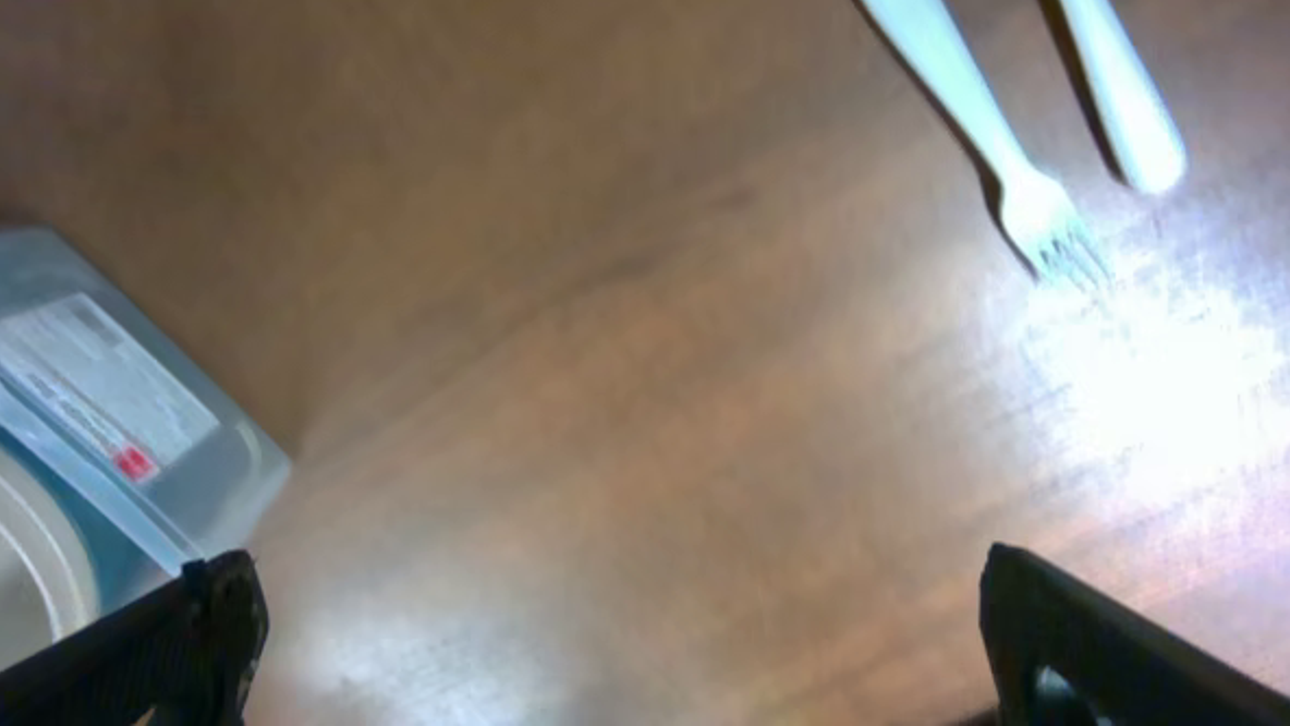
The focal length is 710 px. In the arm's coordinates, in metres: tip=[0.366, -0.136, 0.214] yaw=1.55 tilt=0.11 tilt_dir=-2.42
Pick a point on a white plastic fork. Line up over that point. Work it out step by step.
White plastic fork: pixel (1049, 234)
Going straight down, the gripper lands at: (647, 238)
Error right in the picture ~ 0.164 m
Error up in the picture ~ 0.006 m
Picture right, in the arm's axes = (cos(yaw), sin(yaw)) = (cos(1.55), sin(1.55)) = (0.021, 1.000)
Picture up, in the arm's axes = (-sin(yaw), cos(yaw)) = (-1.000, 0.021)
Move = error right * picture right + error up * picture up = 0.164 * (0.021, 1.000) + 0.006 * (-1.000, 0.021) = (-0.003, 0.164) m
New position = tip + move = (0.366, -0.136) + (-0.003, 0.164) = (0.363, 0.028) m
Length of the move = sqrt((-0.003)**2 + 0.164**2) = 0.164 m
Lined up already (within 0.02 m)? 0.164 >= 0.02, so no
